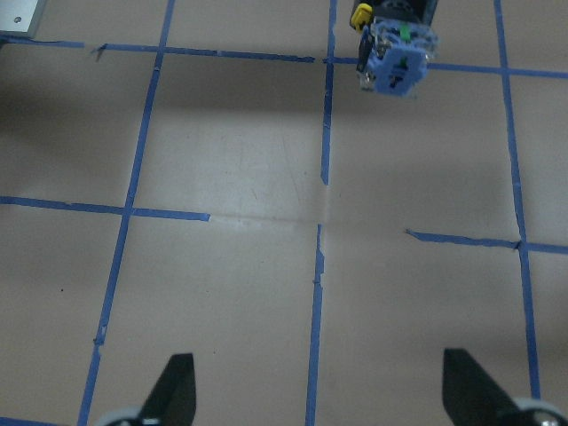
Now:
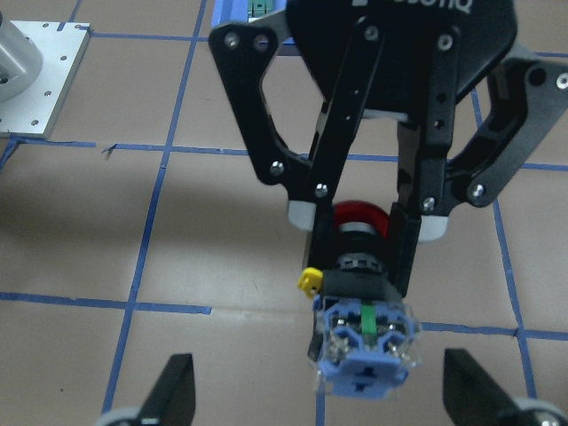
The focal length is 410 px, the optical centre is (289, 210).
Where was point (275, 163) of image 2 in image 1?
moved
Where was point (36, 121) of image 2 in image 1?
[19, 18]
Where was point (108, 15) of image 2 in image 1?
out of view
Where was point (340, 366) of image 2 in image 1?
moved
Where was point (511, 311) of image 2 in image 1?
[515, 224]
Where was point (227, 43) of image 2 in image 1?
moved
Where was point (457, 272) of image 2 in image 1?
[463, 184]
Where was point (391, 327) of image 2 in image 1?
moved
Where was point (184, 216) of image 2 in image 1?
[180, 121]
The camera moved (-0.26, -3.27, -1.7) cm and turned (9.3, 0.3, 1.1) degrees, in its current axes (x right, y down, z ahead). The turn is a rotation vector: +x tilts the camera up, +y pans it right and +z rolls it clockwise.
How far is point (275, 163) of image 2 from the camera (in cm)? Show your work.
In image 1: it moved, so can't triangulate
Depth by eye ≈ 16.8 cm
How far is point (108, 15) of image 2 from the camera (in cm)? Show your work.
In image 1: out of view, so can't triangulate
Depth by eye ≈ 77.5 cm
